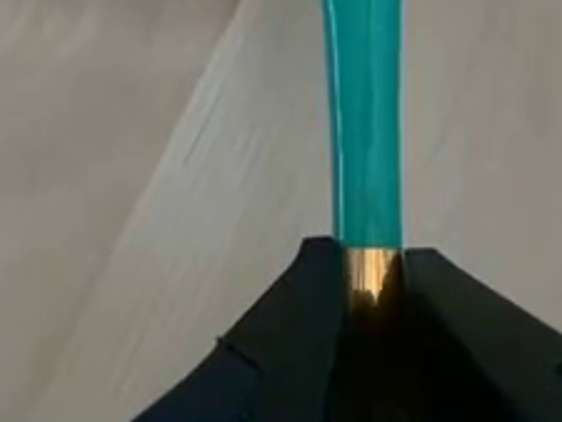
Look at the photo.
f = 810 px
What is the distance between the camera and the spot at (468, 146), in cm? Approximately 15.9 centimeters
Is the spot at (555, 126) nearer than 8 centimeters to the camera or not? No
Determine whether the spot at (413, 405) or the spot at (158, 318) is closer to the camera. The spot at (413, 405)
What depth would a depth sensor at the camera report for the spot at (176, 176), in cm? Approximately 14.1 centimeters
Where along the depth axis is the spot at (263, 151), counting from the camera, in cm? Approximately 14.6 centimeters
